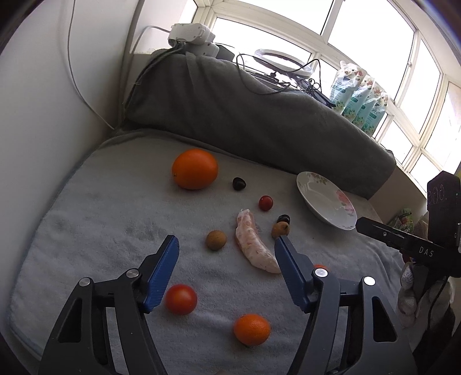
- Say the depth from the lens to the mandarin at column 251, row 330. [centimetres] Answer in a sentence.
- The distance from the camera to the mandarin at column 251, row 330 is 12 centimetres.
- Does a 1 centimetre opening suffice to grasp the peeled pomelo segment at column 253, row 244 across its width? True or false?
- false
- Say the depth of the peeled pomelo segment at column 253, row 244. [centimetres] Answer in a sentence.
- The camera is separated from the peeled pomelo segment at column 253, row 244 by 21 centimetres.
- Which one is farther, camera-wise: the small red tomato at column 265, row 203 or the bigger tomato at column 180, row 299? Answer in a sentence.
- Ranking the small red tomato at column 265, row 203 and the bigger tomato at column 180, row 299 by depth, the farther comes out as the small red tomato.
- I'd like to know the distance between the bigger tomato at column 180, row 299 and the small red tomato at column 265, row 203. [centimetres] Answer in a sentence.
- distance from the bigger tomato at column 180, row 299 to the small red tomato at column 265, row 203 is roughly 21 centimetres
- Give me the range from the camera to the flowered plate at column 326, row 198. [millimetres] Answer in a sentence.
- Relative to the camera, the flowered plate at column 326, row 198 sits at a depth of 393 millimetres.
